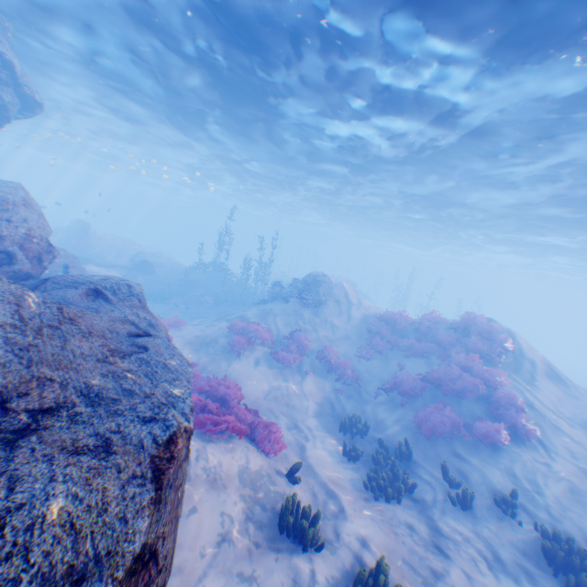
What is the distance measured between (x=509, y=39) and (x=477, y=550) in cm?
1358

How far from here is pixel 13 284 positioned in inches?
165

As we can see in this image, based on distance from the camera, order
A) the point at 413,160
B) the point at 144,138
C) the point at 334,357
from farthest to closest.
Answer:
the point at 144,138, the point at 413,160, the point at 334,357

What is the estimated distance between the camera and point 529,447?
991cm

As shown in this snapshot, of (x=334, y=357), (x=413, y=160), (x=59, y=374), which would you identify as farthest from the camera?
(x=413, y=160)

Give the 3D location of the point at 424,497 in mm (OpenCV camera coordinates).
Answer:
(3771, 5888, 8469)

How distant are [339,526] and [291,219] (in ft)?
176

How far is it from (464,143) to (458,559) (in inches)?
645

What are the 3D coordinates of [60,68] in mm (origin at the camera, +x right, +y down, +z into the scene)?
(-13744, -13258, 17281)

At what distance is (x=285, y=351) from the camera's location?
15008 mm

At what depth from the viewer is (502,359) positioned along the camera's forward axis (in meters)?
14.1

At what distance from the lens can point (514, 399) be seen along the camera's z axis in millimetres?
11000

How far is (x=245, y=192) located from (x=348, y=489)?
3874cm

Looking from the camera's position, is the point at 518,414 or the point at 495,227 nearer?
the point at 518,414

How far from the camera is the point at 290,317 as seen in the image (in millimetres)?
17891

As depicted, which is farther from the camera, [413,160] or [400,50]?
[413,160]

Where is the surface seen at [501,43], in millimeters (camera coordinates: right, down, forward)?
(6160, -7411, 8703)

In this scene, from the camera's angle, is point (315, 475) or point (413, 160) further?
point (413, 160)

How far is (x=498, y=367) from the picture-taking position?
1374 cm

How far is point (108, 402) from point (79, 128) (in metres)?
36.9

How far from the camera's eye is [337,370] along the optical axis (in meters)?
14.9

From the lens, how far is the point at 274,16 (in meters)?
9.77

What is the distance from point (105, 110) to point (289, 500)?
93.1 ft
